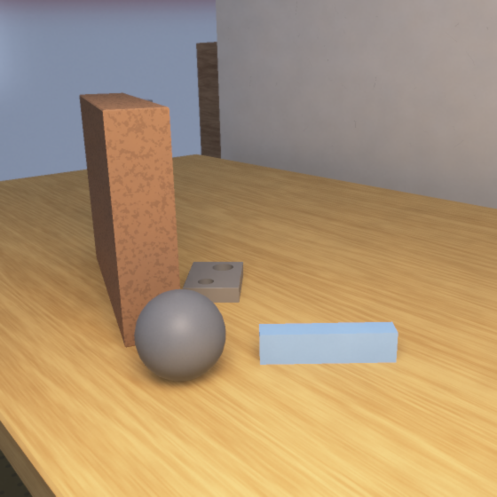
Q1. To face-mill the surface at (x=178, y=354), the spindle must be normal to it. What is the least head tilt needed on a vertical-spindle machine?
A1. 89°

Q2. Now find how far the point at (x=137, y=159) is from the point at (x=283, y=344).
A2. 0.152 m

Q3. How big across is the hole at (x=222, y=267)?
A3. 0.019 m

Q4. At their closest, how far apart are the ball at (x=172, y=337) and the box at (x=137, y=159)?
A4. 0.023 m

